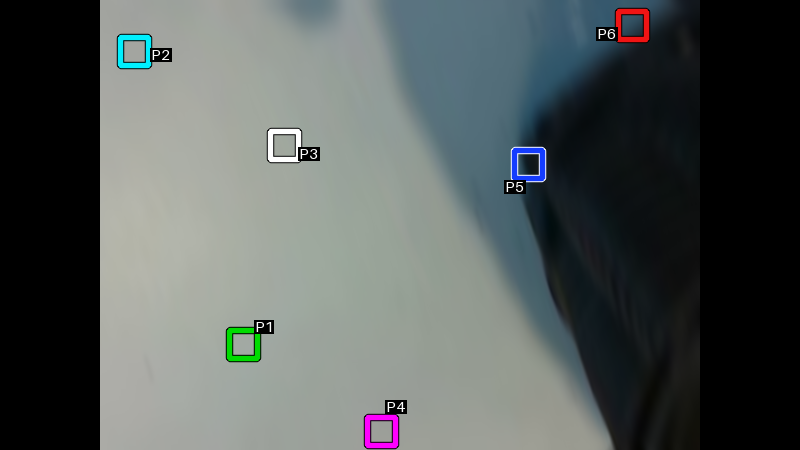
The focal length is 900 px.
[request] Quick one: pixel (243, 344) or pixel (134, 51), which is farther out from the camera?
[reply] pixel (243, 344)
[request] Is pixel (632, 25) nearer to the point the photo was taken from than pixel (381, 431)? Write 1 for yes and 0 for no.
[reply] 1
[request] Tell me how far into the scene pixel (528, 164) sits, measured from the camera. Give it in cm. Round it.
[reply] 14
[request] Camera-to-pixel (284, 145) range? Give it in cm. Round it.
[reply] 13
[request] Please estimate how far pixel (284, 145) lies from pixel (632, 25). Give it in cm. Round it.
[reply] 5
